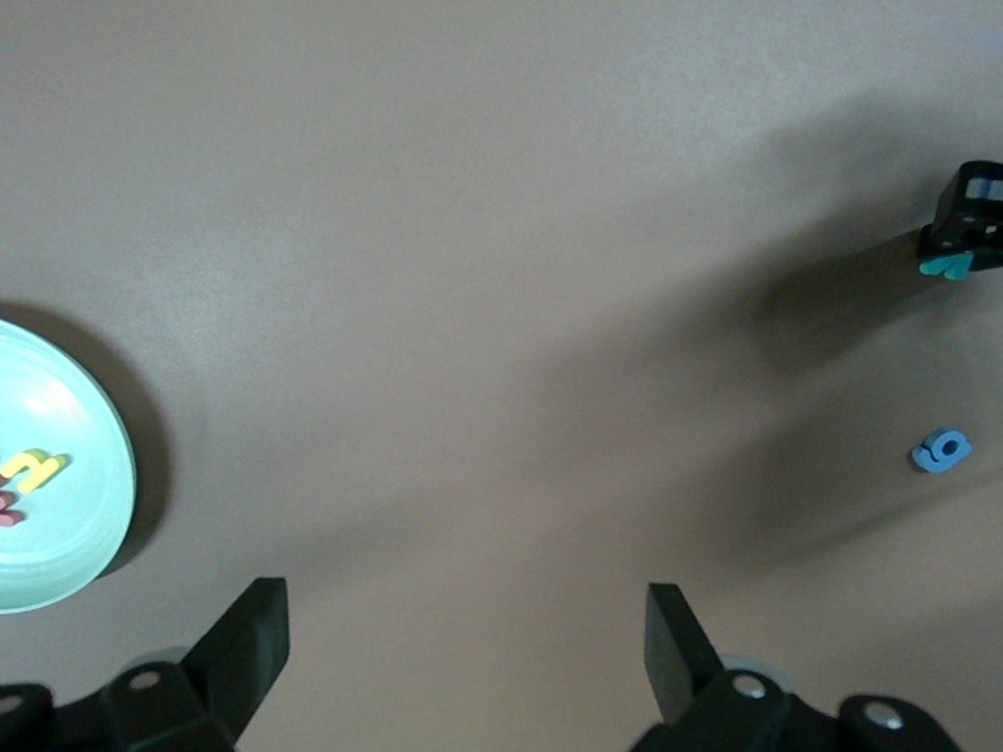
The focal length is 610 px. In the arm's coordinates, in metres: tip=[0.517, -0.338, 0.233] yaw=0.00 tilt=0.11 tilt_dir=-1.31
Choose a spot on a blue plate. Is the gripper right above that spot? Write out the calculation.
Blue plate: at (65, 528)
Going straight down, the gripper lands at: (480, 408)
Offset right in the picture: about -0.279 m
Offset up in the picture: about -0.072 m
Picture right, in the arm's axes = (cos(yaw), sin(yaw)) = (cos(0.00), sin(0.00)) = (1.000, 0.000)
Picture up, in the arm's axes = (-sin(yaw), cos(yaw)) = (0.000, 1.000)
Move = offset right * picture right + offset up * picture up = -0.279 * (1.000, 0.000) + (-0.072) * (0.000, 1.000) = (-0.279, -0.072) m
Target = tip + move = (0.517, -0.338) + (-0.279, -0.072) = (0.238, -0.410) m
Length of the move = sqrt((-0.279)^2 + (-0.072)^2) = 0.288 m
Lined up (within 0.02 m)? 0.288 >= 0.02, so no
